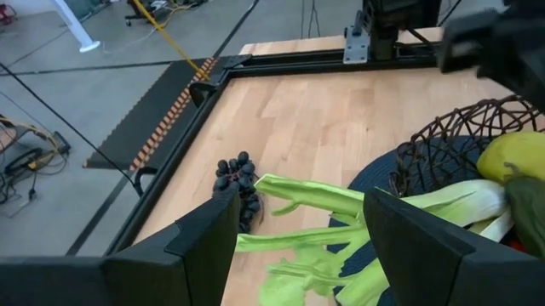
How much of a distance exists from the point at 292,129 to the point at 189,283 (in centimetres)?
46.4

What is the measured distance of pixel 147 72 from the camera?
2.920 meters

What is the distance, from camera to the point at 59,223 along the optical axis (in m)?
1.694

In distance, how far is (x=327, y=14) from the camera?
2.940 meters

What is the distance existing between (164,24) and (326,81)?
4098 mm

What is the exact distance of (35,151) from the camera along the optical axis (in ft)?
7.477

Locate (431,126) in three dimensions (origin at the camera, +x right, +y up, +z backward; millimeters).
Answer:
(169, 32, -296)

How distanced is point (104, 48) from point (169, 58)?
1438 millimetres

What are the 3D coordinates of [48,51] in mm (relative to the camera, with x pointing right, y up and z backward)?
(-3434, 1590, -4147)

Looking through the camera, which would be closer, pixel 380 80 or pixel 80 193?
pixel 380 80

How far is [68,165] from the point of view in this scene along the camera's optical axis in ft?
6.869

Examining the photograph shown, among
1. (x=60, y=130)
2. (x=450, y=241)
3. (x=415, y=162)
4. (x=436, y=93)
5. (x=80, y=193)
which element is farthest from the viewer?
(x=60, y=130)

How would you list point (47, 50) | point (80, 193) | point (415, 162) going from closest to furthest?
point (415, 162) → point (80, 193) → point (47, 50)

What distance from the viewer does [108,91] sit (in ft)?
9.230

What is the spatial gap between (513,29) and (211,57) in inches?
114.55

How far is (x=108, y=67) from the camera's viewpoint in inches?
128.50

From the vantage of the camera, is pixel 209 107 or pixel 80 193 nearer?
pixel 209 107

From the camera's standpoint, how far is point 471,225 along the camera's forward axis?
0.248 m

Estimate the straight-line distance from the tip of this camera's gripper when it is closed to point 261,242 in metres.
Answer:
0.104

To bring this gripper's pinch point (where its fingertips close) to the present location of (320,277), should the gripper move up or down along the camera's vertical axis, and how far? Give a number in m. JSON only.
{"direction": "down", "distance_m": 0.059}

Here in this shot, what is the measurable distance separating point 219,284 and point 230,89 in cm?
61.1

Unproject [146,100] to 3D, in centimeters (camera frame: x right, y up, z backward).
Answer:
(-117.1, 50.1, -249.7)

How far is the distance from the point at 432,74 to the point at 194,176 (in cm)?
49.4

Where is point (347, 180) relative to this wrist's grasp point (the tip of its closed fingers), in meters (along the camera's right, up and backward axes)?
(0.098, -0.018, -0.303)

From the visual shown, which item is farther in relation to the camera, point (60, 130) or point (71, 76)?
point (71, 76)

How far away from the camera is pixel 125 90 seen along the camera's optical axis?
2744 mm

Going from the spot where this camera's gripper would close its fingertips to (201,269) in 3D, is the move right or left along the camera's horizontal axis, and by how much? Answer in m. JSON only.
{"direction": "left", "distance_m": 0.029}
